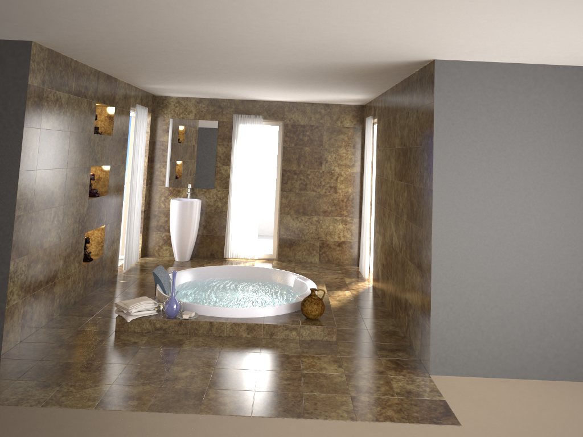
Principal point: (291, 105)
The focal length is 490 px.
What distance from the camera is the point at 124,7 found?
9.78 ft

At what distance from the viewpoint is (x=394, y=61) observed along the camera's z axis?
4.26 meters

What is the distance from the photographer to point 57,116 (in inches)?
180

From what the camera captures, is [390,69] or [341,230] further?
[341,230]

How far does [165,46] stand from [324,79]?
6.40 ft

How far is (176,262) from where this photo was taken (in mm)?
7280

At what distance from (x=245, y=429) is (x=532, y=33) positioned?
3.03 metres

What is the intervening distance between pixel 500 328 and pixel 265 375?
6.14 feet

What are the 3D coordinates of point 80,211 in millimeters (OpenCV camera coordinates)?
(-2224, 1124, 5187)

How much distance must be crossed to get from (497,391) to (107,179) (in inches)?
181

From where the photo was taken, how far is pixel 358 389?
3.54 m

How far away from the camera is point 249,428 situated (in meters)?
2.98

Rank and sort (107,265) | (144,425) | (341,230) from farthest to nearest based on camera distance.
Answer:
(341,230), (107,265), (144,425)

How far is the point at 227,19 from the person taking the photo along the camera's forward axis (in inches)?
124

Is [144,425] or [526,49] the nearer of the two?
[144,425]

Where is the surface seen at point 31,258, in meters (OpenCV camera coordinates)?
(-2.23, 1.31, 4.22)

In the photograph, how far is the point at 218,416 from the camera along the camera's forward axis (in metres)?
3.09

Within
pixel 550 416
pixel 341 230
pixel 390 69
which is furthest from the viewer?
pixel 341 230

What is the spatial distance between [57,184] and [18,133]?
82 cm

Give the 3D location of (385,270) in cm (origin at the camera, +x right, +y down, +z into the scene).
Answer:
(108, 190, 565)

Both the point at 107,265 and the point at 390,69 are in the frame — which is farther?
the point at 107,265

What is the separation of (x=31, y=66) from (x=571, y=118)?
447 centimetres

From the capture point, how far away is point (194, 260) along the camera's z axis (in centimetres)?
741
